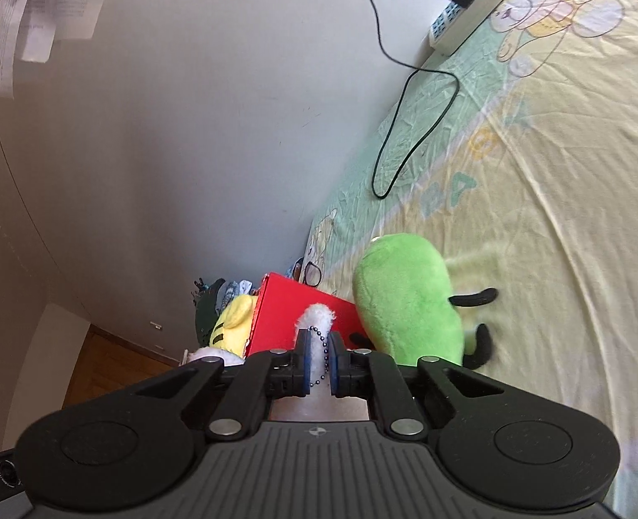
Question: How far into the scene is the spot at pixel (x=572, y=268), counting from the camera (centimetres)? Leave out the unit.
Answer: 13

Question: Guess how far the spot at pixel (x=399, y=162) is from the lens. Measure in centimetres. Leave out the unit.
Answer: 43

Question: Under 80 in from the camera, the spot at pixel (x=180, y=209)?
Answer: yes

